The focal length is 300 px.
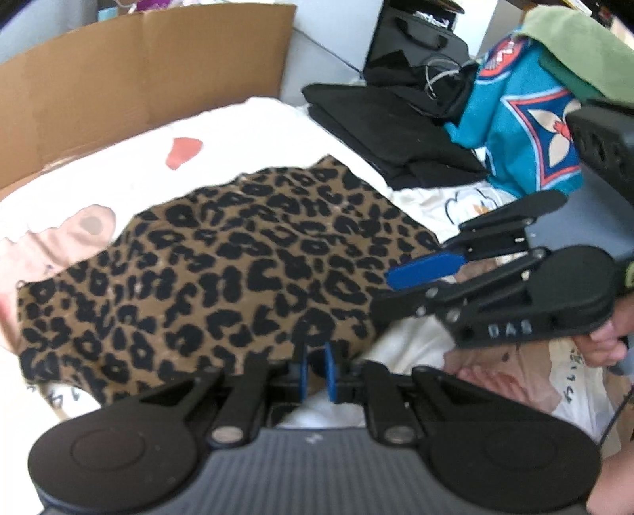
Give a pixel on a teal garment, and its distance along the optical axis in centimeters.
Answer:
(515,130), 34.8 centimeters

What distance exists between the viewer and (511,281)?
0.345 feet

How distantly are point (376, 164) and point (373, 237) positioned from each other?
0.537ft

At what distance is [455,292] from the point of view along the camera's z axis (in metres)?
0.123

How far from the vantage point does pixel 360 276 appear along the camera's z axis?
0.230m

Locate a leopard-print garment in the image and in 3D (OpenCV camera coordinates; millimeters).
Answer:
(218, 269), at (-67, -7, 196)

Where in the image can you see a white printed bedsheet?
(258, 130)

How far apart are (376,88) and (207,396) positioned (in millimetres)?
634

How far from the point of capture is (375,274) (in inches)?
9.31

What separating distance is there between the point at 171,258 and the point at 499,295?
8.04 inches

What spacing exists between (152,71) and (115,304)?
14.28 inches

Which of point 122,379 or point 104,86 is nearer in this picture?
point 122,379

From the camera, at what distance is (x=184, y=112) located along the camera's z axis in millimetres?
392

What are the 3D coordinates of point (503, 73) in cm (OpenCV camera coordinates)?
(31.3, -34.1, 31.3)

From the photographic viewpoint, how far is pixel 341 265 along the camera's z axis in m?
0.227

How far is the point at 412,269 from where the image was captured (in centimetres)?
19.5

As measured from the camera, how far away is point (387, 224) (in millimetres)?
271

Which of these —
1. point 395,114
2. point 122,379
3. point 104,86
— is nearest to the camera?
point 122,379

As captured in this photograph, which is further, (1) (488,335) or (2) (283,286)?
(2) (283,286)

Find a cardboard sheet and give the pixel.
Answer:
[138, 71]

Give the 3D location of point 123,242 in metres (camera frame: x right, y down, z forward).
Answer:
(-0.161, -0.032, 0.207)
